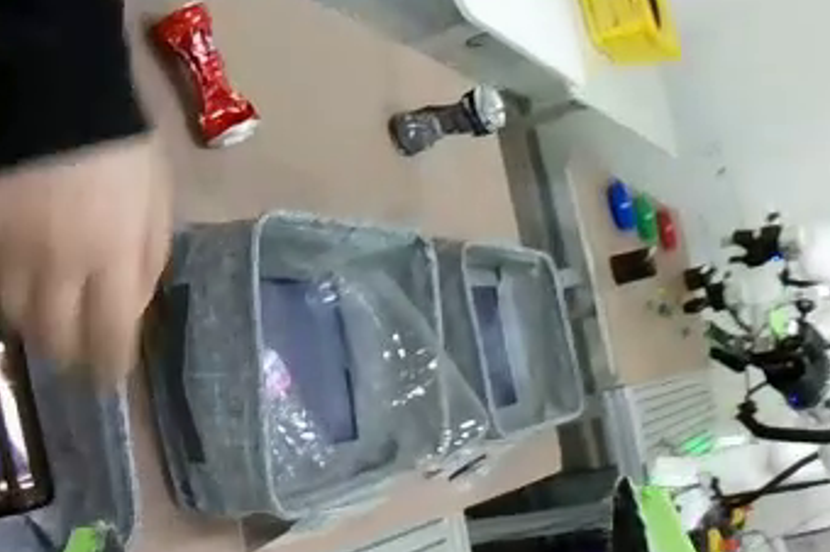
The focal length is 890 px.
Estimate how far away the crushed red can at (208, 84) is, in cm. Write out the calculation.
True size ≈ 12.5 cm
Edge pixels: (174, 13), (237, 143)
Size in pixels = √((237 - 174)² + (143 - 13)²) = 144 px
Depth = focal length × true size / size in pixels = 890 × 12.5 / 144 = 77.3 cm
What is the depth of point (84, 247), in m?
0.39
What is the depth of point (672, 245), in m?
2.77
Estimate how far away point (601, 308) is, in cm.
207.0
